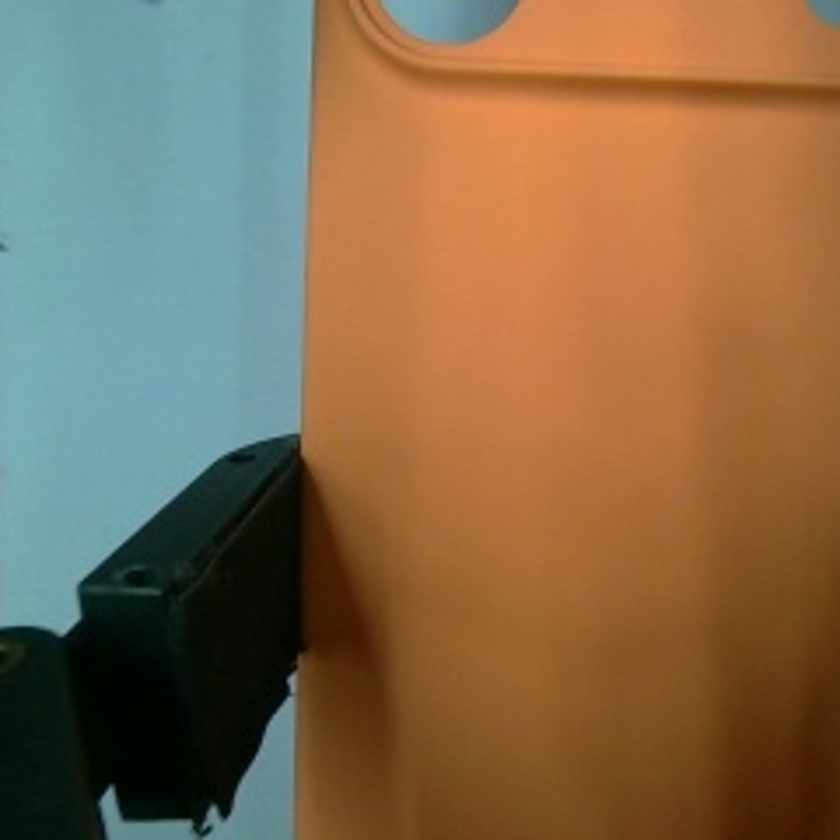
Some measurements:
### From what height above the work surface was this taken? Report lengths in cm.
16.1 cm.

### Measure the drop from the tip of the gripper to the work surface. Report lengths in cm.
4.9 cm.

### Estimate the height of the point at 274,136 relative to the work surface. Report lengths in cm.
0.0 cm.

